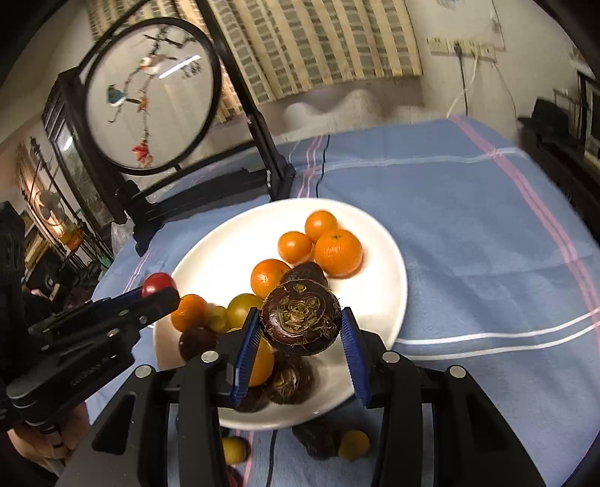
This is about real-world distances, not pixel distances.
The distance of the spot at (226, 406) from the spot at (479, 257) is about 24 centimeters.
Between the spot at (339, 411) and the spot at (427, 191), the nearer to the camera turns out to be the spot at (339, 411).
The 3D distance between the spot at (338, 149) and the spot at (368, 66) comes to 46 centimeters.
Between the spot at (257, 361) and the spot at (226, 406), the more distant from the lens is the spot at (257, 361).
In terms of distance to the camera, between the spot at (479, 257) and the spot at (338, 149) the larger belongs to the spot at (338, 149).
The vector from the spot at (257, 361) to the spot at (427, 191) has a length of 28 centimeters.
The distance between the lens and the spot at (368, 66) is 55 centimeters.
